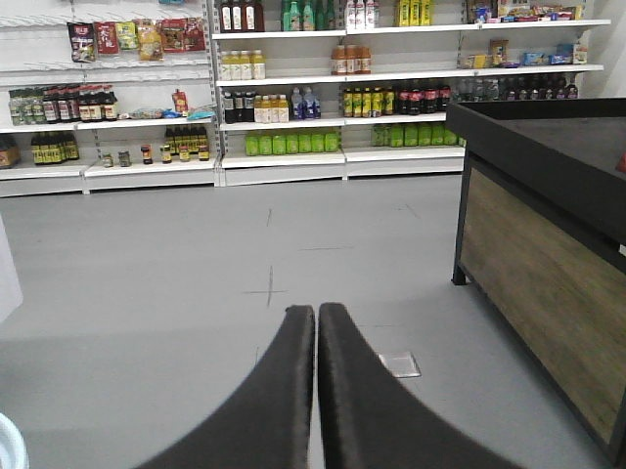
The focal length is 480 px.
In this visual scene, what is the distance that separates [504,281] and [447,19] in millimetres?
2594

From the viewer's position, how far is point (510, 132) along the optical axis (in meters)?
1.333

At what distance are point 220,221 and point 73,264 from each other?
0.815 metres

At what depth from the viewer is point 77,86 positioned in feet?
11.601

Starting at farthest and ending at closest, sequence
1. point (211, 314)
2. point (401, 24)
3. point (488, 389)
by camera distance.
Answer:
1. point (401, 24)
2. point (211, 314)
3. point (488, 389)

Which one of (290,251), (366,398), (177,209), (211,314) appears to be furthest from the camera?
(177,209)

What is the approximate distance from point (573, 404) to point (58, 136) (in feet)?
12.066

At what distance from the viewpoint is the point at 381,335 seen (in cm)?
175.4

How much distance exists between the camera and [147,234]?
2.736 metres

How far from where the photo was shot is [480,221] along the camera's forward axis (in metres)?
1.767

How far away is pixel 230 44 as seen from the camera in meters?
3.530

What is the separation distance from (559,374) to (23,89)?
12.490 ft

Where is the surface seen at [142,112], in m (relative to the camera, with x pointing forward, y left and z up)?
(3.475, 1.203, 0.766)

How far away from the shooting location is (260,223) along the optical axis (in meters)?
2.825

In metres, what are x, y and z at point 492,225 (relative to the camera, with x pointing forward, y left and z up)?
(1.662, -0.621, -0.018)

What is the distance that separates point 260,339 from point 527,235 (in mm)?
964

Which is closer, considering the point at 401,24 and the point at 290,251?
the point at 290,251

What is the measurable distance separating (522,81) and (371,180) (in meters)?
1.351

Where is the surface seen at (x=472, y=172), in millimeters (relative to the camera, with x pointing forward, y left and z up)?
(1817, -607, 178)

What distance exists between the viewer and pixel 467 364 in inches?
62.44

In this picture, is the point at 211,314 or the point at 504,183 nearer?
the point at 504,183

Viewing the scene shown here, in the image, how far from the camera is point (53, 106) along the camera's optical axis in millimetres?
3405

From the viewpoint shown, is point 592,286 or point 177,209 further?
point 177,209
